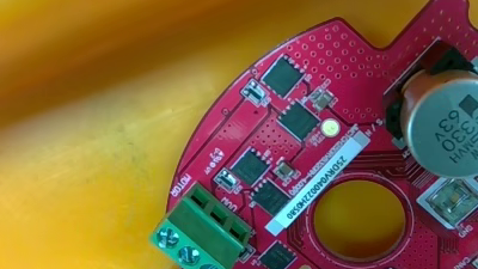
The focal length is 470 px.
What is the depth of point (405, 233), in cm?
9.9
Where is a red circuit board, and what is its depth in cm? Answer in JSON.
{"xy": [359, 83], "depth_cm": 9.1}
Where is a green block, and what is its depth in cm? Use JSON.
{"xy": [203, 237], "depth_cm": 9.1}
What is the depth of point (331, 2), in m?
0.092
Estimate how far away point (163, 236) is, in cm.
8.9
